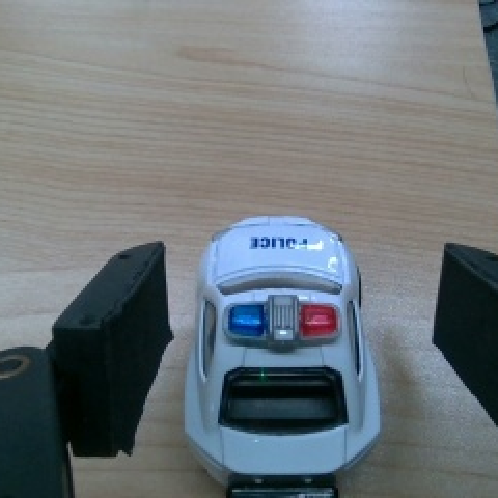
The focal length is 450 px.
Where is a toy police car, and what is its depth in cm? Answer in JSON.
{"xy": [281, 351], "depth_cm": 8.5}
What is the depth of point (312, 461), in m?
0.083
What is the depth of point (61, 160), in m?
0.149
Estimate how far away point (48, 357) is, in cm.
6.7
